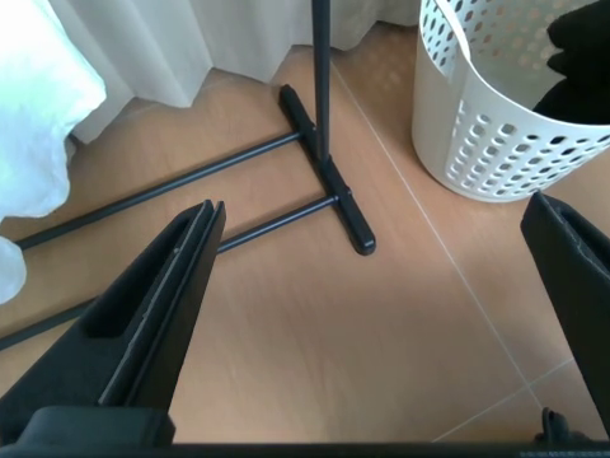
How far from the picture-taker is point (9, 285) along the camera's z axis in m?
0.483

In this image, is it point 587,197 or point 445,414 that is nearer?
point 445,414

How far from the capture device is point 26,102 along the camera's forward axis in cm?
45.5

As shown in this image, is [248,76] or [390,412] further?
[248,76]

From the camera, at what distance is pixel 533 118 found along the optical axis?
497mm

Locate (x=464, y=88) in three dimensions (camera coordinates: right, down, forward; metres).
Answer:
(0.213, -0.188, 0.536)

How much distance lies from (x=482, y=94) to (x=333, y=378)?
503mm

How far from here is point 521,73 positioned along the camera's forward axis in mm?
849

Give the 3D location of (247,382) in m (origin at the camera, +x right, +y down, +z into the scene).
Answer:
(-0.096, 0.261, 0.718)

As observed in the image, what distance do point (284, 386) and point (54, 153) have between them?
0.483m

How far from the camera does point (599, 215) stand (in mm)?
778

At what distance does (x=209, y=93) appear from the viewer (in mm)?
944

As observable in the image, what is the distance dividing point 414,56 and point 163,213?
0.669 meters

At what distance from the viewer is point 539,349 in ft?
2.288

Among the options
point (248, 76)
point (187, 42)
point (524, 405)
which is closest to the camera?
point (524, 405)

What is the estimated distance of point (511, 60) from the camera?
84.0 cm

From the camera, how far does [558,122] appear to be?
1.606 feet

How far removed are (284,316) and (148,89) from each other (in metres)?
0.502

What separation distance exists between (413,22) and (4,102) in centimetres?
85.5

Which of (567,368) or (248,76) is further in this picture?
(248,76)

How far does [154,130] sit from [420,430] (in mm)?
785

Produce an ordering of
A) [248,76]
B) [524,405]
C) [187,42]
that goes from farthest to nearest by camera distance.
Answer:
[248,76]
[187,42]
[524,405]

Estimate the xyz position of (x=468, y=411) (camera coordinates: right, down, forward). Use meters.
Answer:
(0.275, 0.306, 0.671)
